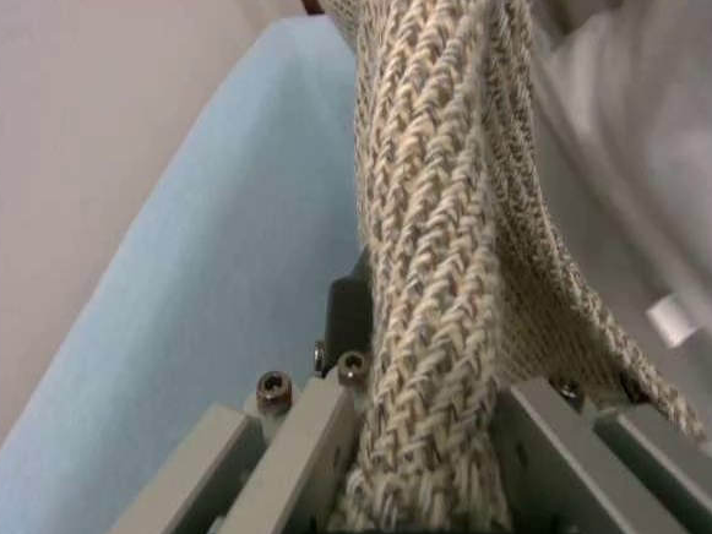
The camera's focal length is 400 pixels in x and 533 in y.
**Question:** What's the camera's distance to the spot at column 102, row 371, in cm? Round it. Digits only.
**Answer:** 36

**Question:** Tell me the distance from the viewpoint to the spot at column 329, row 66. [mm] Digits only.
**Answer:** 547

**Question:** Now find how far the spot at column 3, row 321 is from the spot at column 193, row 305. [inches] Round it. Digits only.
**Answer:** 7

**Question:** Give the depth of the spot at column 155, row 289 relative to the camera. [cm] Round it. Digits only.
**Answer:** 39

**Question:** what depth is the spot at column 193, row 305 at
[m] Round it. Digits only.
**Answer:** 0.40

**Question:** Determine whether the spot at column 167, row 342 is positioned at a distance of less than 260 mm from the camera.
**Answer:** No.

